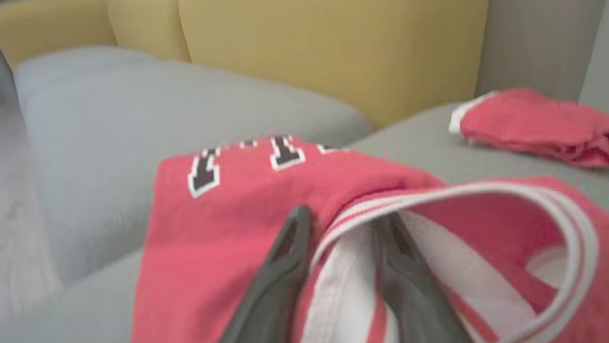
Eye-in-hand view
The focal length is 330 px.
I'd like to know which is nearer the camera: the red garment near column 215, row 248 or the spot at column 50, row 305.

Looks like the red garment near column 215, row 248.

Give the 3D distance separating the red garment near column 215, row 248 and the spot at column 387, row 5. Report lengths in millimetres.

Just about 619 mm.

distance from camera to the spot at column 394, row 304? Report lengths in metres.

I'd say 0.08 m.

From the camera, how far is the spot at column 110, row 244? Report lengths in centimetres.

About 41 cm.

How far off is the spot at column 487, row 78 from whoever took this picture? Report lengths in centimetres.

Somewhere near 78 cm.

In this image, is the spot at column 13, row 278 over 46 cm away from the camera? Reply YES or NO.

YES

